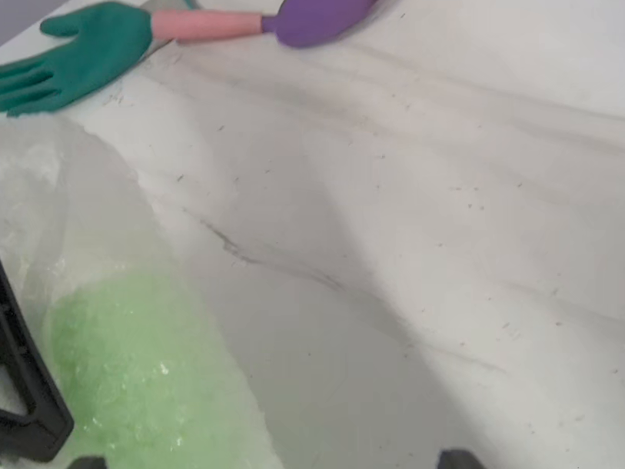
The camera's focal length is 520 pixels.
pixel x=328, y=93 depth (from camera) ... 415 mm
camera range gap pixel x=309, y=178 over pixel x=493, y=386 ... 80 mm
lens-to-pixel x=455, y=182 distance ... 361 mm
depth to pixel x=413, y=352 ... 322 mm
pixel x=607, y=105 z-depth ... 360 mm
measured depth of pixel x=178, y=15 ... 456 mm
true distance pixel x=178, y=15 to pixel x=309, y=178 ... 205 mm
